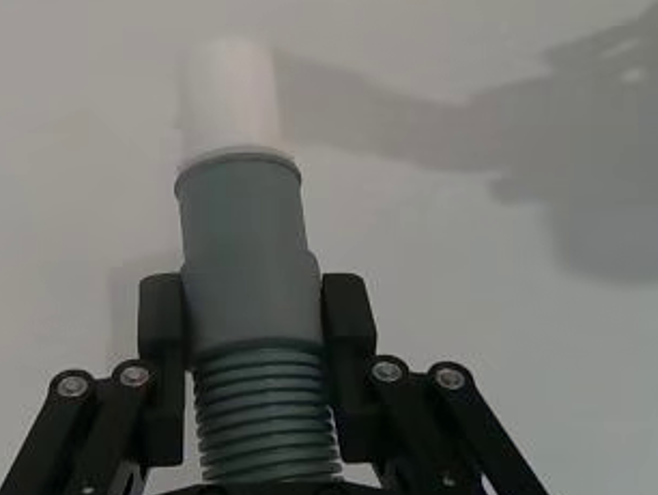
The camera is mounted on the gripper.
Input: Is the gap between the camera and pixel [340, 138] smaller than 10 centimetres?
Output: no
Input: distance camera pixel [302, 323]
Roughly is fine. Write numbers in words.
Output: fifteen centimetres
Input: is the camera less than 40 centimetres away from pixel [7, 409]
Output: yes
Input: 40 centimetres — is pixel [583, 435] closer than that to the camera?
Output: yes
Input: distance camera pixel [398, 153]
Roughly is fine. Write numbers in words.
Output: twenty-three centimetres
Input: Guess how far pixel [342, 416] is from the lens. Roughly is fine. Write numbers in words.
Output: fifteen centimetres
